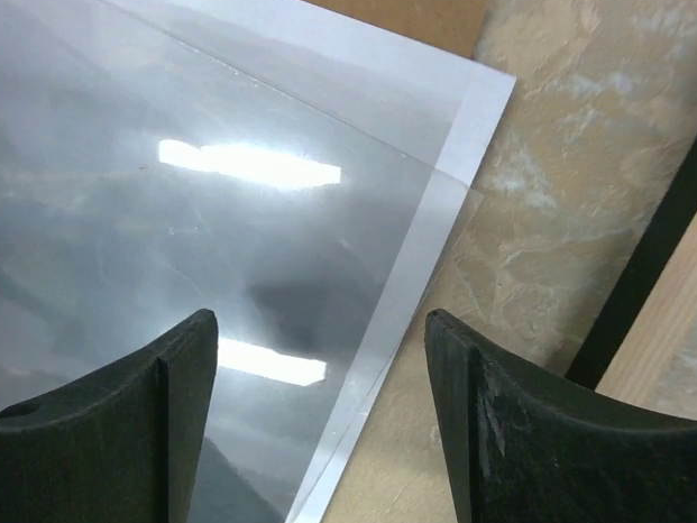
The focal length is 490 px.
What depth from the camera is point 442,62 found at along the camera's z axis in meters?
0.147

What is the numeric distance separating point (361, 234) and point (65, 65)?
116 mm

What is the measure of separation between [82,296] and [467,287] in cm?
14.0

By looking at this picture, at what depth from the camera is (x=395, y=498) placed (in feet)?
0.590

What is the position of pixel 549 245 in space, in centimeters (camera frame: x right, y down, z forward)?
(6.3, -0.5, 15.6)

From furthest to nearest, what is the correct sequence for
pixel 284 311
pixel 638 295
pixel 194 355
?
pixel 284 311 → pixel 638 295 → pixel 194 355

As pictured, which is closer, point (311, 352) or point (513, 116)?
point (513, 116)

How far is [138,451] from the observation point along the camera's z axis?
0.273 ft

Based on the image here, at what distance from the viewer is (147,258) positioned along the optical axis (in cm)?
17.1

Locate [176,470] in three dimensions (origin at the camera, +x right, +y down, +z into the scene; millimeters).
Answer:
(-38, 46, 104)

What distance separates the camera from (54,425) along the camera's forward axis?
6.1cm

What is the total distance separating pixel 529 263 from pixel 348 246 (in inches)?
2.28

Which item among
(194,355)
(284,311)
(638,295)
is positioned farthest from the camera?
(284,311)

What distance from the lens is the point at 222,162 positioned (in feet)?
0.528

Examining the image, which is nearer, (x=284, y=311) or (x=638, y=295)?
(x=638, y=295)

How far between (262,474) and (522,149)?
147mm

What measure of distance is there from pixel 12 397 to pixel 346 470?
139 mm

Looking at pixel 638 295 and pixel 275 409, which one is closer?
pixel 638 295

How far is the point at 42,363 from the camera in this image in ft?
0.610

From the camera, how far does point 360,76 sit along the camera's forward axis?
5.93 inches

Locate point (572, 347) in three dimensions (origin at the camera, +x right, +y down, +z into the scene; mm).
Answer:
(73, 28, 162)

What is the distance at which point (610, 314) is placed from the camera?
0.152 metres

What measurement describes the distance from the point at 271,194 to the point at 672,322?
0.124m
